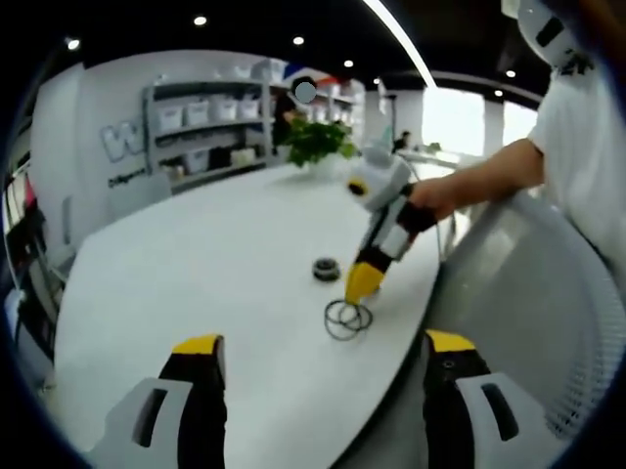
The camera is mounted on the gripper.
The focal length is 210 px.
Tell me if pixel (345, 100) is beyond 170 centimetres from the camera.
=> Yes.
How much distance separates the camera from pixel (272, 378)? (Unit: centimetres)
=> 17.9 centimetres.
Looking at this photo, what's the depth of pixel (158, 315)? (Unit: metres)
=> 0.239 metres.
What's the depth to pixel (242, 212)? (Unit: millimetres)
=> 612 millimetres.
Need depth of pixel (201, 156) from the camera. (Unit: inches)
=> 77.1 inches.
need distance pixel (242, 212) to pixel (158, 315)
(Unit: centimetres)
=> 42.5 centimetres.
